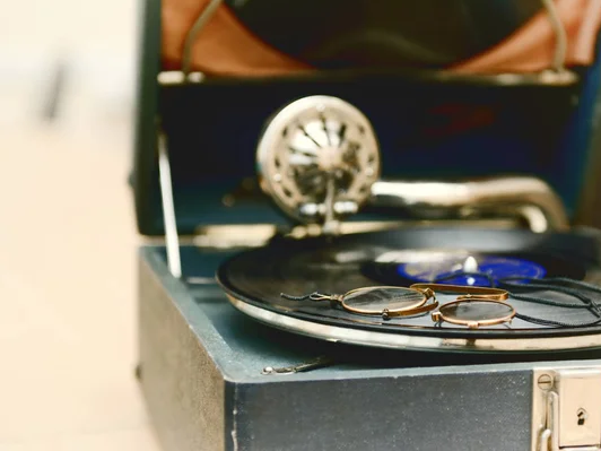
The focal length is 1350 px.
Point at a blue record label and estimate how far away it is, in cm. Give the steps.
Pixel: (469, 266)
Opposite edges: (398, 271), (543, 268)
Span in pixels = sqrt((543 - 398)^2 + (271 - 268)^2) = 145 px
Real span ≈ 7.5 cm
Depth = focal length * real span / span in pixels = 1350 * 7.5 / 145 = 69.8 cm
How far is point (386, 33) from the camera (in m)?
0.821
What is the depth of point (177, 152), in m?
0.831
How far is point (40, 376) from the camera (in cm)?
78.2
